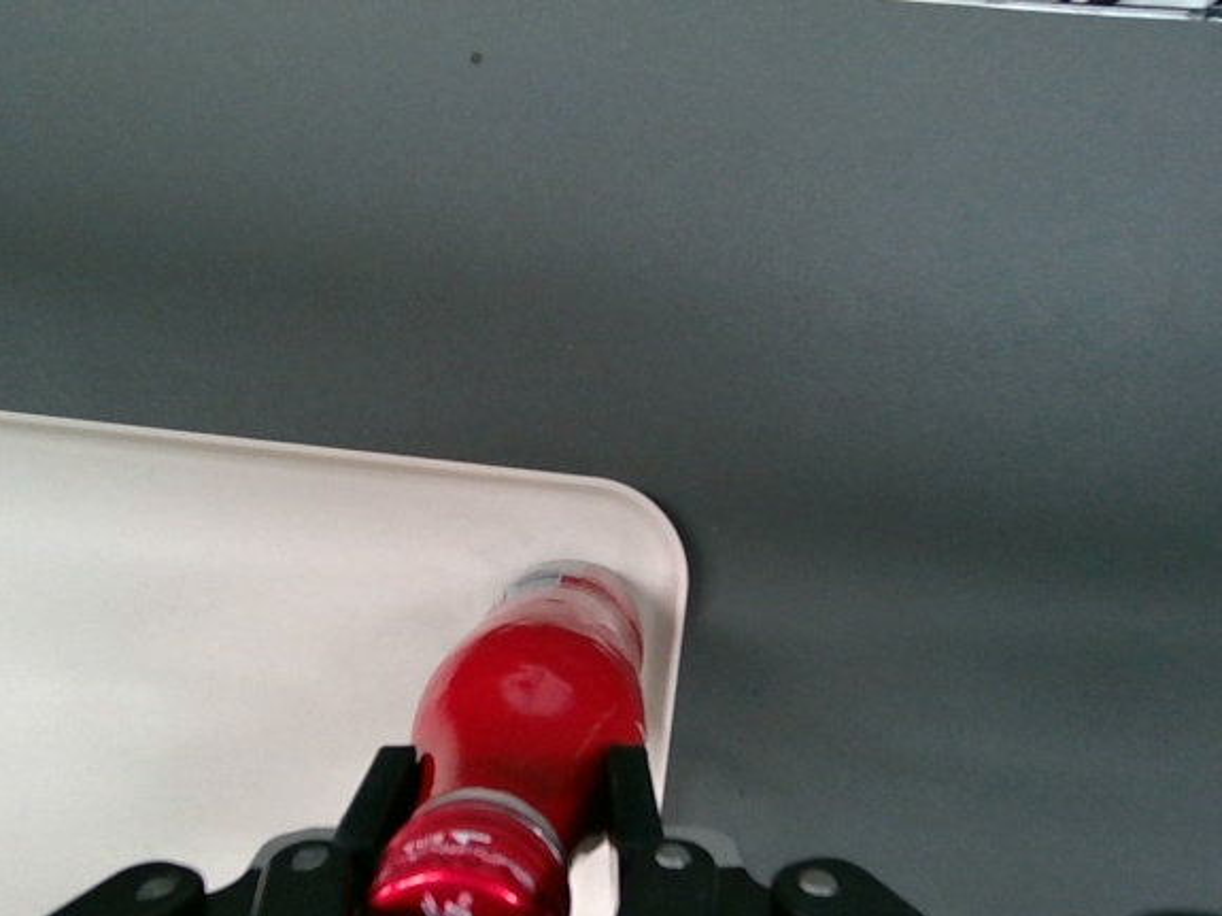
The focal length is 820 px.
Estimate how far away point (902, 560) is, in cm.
28.8
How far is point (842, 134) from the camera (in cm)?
28.8
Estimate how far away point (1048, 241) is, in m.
0.286
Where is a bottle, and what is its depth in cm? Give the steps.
Position in the image: (521, 717)
Endpoints: (421, 764), (595, 832)
Apparent size = sqrt((595 - 421)^2 + (832 - 764)^2) = 187 px
True size ≈ 3.2 cm
Depth = focal length * true size / apparent size = 820 * 3.2 / 187 = 14.0 cm
